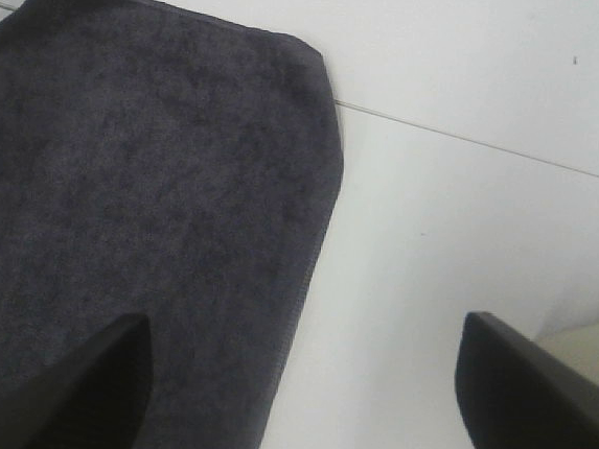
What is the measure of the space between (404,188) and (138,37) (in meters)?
0.240

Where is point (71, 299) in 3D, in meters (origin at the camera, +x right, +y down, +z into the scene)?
(-0.162, 0.053, 0.377)

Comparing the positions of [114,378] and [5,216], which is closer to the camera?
[114,378]

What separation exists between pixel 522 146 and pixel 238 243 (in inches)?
8.89

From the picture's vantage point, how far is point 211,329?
373 millimetres

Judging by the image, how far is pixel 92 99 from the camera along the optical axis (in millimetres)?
404

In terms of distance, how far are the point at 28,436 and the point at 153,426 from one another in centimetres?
31.7

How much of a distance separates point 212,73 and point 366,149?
0.440 ft

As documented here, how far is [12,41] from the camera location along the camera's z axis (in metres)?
0.409

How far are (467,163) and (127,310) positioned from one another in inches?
10.73

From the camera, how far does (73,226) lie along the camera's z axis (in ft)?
1.268

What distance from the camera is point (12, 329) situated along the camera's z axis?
374 millimetres

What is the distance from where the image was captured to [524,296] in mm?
376

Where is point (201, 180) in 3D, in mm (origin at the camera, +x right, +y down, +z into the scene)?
(-74, -33, 393)

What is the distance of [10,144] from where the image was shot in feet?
1.302

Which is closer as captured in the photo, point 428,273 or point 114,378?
point 114,378

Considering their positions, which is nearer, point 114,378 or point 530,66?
point 114,378

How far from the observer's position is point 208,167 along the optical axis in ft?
1.295

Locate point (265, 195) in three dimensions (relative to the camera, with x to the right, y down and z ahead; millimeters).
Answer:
(-26, -22, 390)

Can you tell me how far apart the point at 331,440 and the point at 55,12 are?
15.03 inches

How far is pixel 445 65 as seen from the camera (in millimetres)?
410
